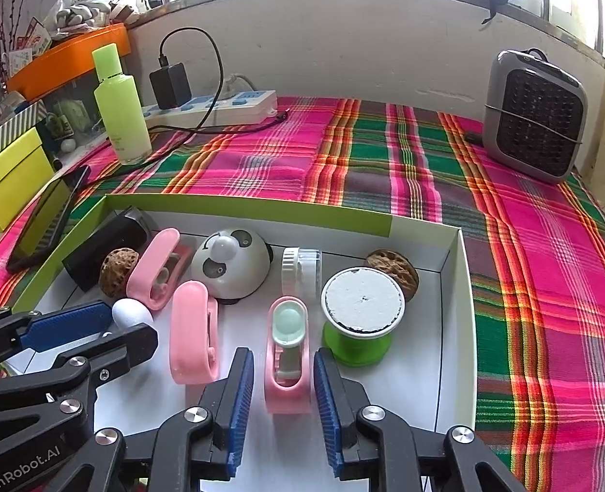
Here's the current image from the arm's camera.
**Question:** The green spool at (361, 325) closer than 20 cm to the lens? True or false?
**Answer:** True

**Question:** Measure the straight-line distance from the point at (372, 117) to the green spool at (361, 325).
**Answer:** 32.0 cm

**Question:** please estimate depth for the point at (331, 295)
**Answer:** 11.8 cm

